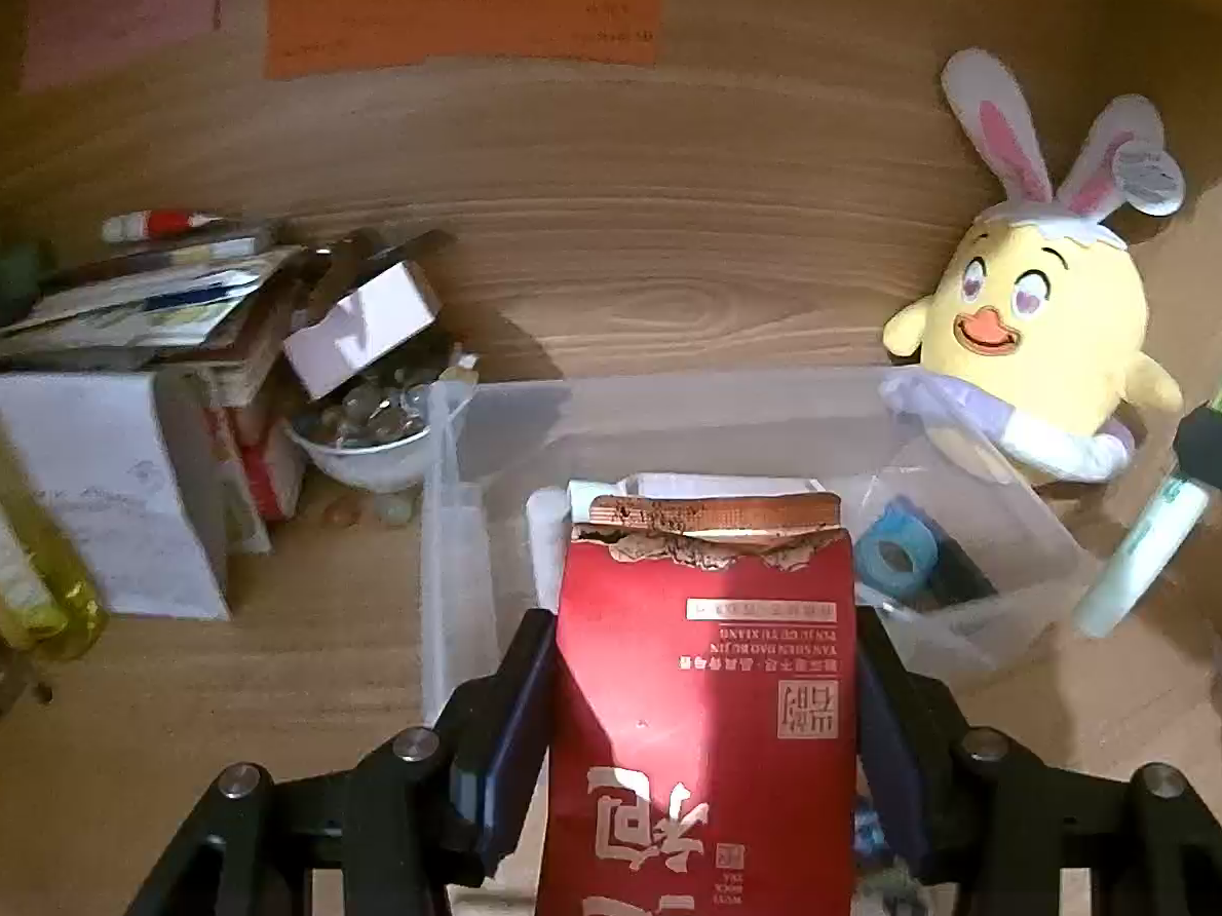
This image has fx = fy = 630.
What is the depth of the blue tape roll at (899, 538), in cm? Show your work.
Physical size ≈ 3.9 cm
Edge pixels: (879, 590), (915, 517)
Size in the image = √((915 - 879)² + (590 - 517)²) = 81 px
Distance = focal length · physical size / size in the image = 630 · 3.9 / 81 = 30.3 cm
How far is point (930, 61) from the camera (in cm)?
32.0
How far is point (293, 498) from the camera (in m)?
0.280
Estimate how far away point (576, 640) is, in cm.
10.7
